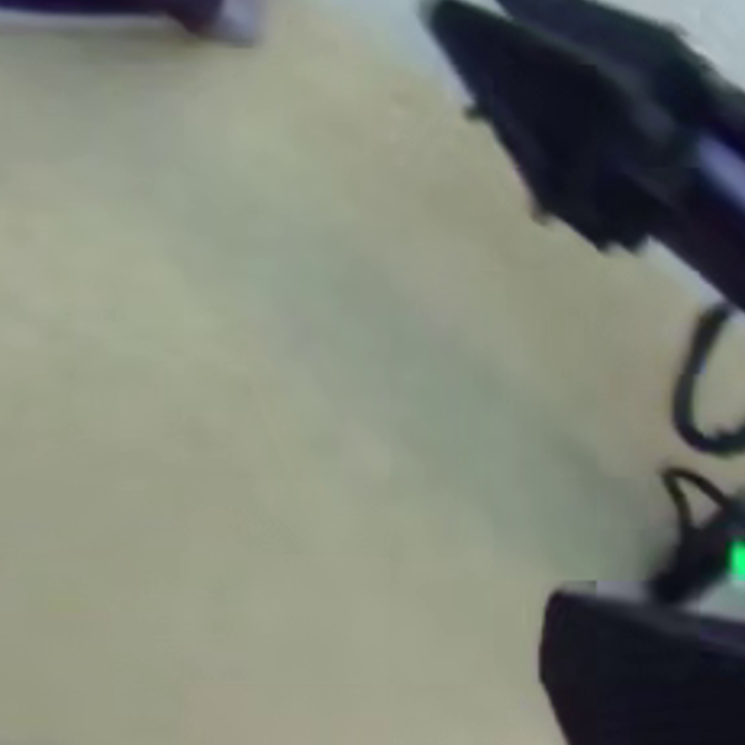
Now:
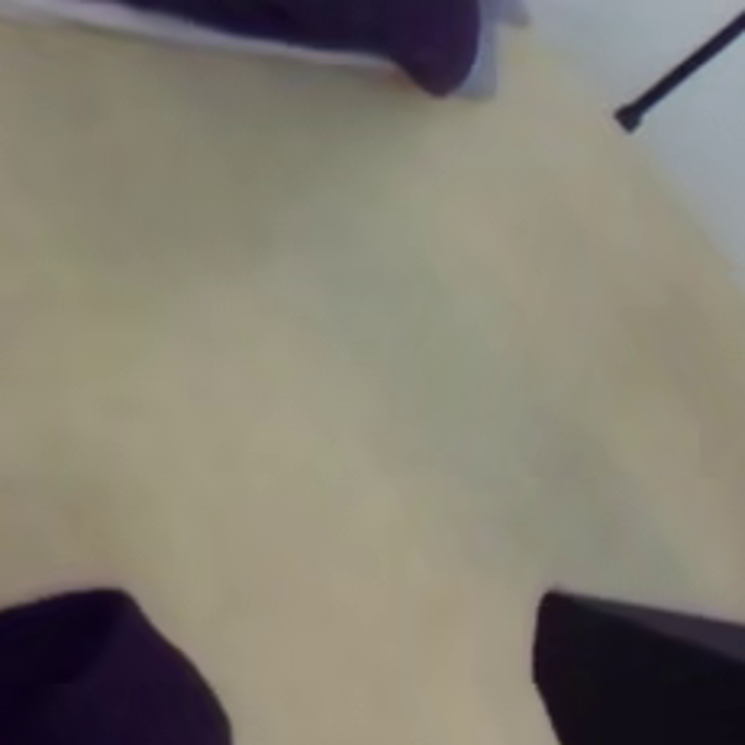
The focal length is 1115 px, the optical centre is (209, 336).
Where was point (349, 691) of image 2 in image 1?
[190, 444]
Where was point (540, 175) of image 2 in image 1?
[316, 96]
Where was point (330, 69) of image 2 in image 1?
[122, 32]
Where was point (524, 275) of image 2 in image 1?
[308, 164]
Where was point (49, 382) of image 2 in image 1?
out of view
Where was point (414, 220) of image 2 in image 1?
[204, 130]
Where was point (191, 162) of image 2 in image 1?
[12, 102]
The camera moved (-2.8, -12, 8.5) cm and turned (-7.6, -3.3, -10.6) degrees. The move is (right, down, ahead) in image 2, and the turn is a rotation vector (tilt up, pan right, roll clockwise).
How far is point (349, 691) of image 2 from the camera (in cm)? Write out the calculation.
In image 1: (190, 444)
Lens distortion: too large to triangulate
Depth: about 31.9 cm
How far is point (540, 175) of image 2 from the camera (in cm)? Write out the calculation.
In image 1: (316, 96)
Lens distortion: too large to triangulate
Depth: about 49.1 cm
